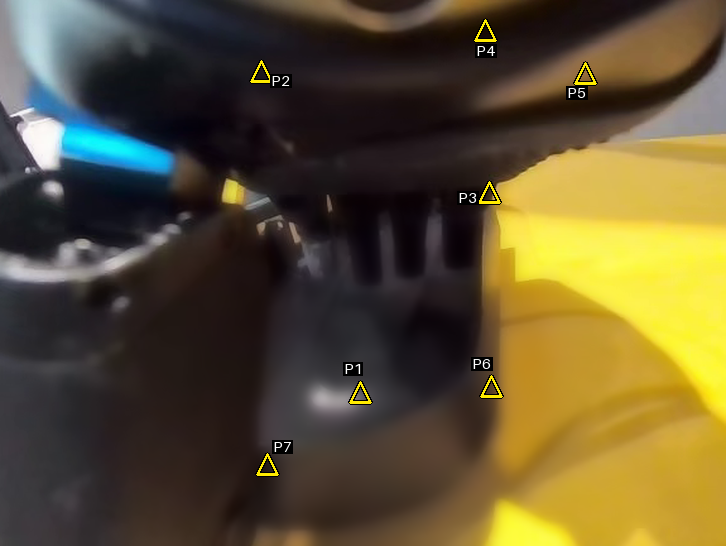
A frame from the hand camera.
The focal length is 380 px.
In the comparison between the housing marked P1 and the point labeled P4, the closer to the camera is the point labeled P4.
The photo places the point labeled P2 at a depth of 47 mm.
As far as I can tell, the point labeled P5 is 50 mm from the camera.
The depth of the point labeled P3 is 110 mm.
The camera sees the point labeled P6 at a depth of 113 mm.
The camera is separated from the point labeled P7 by 84 mm.
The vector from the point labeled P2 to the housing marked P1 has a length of 96 mm.
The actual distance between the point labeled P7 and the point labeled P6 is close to 66 mm.
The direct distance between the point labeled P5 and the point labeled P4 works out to 15 mm.
